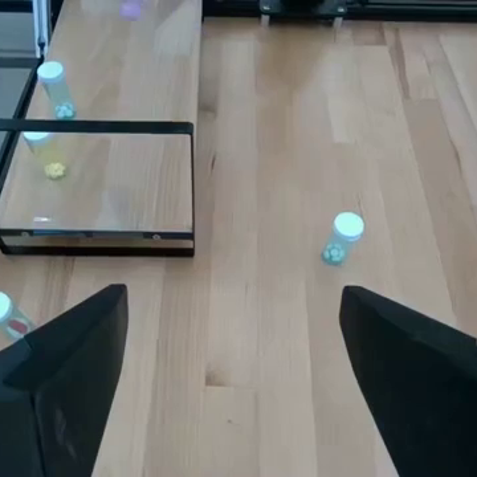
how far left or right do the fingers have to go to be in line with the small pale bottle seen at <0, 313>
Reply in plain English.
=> About 17.3 cm to the left.
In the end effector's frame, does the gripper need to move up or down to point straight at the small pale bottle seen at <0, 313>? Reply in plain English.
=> The gripper should go down.
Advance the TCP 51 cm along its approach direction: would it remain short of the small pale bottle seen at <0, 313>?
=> no
